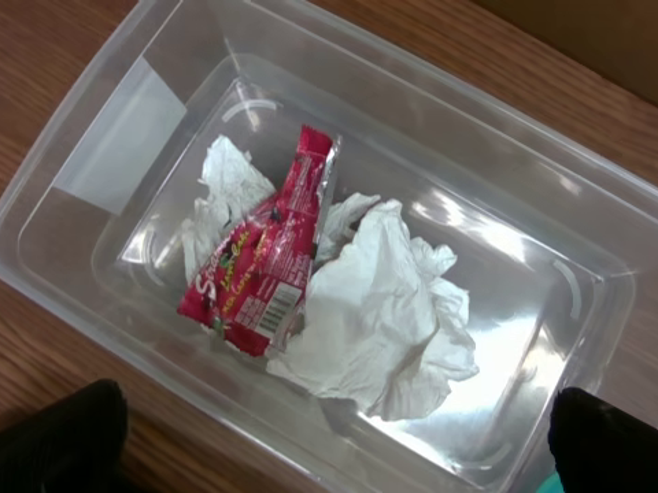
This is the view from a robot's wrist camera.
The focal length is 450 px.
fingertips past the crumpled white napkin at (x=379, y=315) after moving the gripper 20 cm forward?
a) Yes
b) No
a)
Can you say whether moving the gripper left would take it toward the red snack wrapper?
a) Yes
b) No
a)
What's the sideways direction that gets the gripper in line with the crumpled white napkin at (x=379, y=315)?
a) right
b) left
a)
